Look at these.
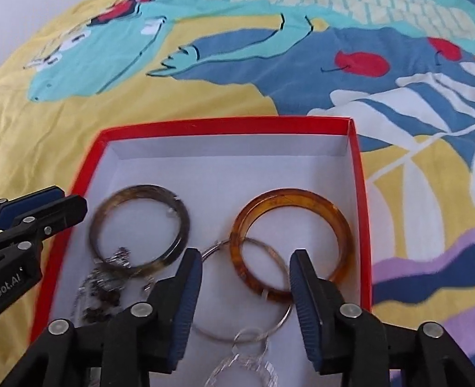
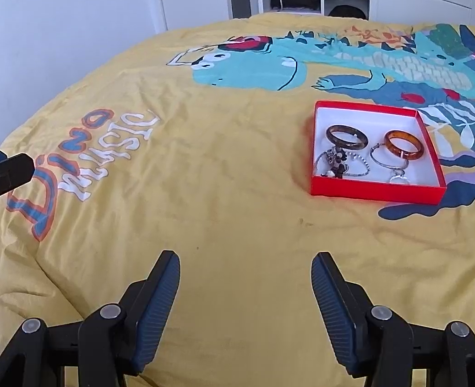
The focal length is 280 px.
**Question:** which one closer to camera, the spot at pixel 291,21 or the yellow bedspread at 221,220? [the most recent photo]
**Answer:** the yellow bedspread at 221,220

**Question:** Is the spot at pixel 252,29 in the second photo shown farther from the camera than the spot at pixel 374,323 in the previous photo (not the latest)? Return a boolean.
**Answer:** true

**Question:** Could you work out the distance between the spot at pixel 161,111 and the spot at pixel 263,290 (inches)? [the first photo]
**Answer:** 8 in

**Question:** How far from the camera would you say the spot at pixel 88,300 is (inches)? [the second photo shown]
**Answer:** 12 in

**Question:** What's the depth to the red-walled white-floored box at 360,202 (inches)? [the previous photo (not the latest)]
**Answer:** 6 in

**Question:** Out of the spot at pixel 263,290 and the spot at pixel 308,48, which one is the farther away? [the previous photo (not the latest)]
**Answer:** the spot at pixel 308,48

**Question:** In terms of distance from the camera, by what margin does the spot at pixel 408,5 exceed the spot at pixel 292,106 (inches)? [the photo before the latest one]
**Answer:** 4 in

